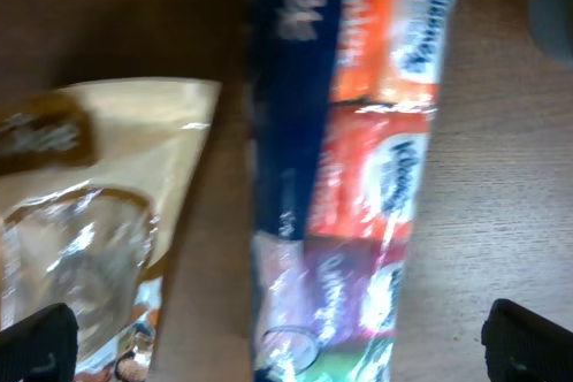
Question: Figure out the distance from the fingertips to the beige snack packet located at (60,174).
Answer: Around 0.106 meters, I'd say.

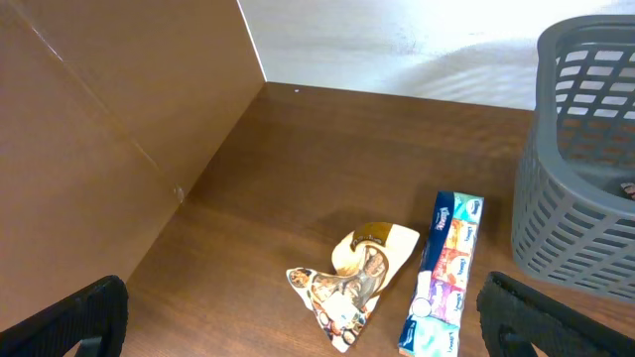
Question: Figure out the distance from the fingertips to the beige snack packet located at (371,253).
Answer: Around 0.440 meters, I'd say.

